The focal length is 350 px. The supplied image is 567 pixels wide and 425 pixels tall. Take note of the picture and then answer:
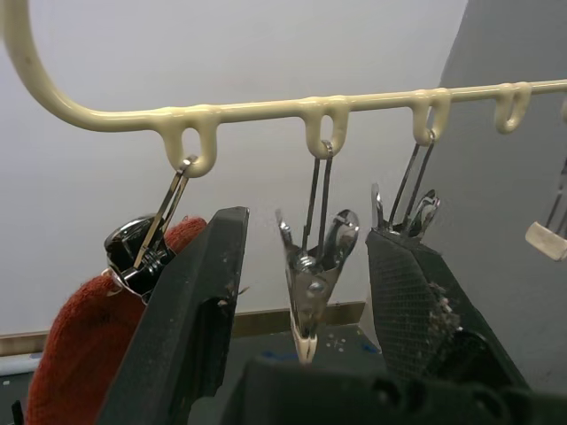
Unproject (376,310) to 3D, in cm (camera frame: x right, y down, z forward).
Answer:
(2.5, 2.6, 9.3)

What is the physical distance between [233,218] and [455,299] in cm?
5.9

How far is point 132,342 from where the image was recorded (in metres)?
0.062

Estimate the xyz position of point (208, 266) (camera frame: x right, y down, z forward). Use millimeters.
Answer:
(-15, 11, 72)

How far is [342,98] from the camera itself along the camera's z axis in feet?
0.438

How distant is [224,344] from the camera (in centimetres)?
6.9

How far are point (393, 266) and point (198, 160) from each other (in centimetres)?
7.1

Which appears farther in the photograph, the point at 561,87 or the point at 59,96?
the point at 561,87

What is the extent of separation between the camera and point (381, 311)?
90 mm

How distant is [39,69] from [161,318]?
80 mm

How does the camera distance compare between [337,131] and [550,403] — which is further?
[337,131]

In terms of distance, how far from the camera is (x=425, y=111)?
6.19 inches

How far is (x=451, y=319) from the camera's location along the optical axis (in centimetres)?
6.6

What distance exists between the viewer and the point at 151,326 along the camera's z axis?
63 mm

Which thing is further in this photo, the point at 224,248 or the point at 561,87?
the point at 561,87

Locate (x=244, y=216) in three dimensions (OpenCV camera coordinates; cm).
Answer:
(-1.1, 0.1, 10.3)

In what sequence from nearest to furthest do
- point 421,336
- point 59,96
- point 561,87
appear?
1. point 421,336
2. point 59,96
3. point 561,87

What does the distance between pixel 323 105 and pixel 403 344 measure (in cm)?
8.8

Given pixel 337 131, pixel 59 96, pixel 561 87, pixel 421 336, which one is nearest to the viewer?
pixel 421 336

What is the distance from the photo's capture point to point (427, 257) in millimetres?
81

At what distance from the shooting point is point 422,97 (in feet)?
0.503

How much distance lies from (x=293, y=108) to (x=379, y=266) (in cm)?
6.6
